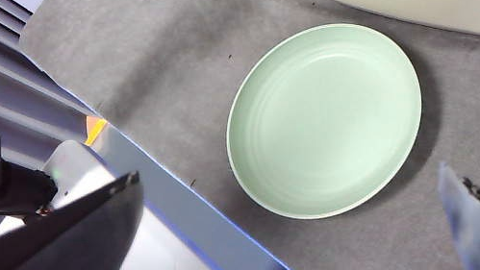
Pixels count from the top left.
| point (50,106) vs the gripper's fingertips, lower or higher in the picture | higher |
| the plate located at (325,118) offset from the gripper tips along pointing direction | 0.28 metres |
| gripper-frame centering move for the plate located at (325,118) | right by 0.03 metres, then down by 0.10 metres |
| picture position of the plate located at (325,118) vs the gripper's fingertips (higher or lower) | higher |
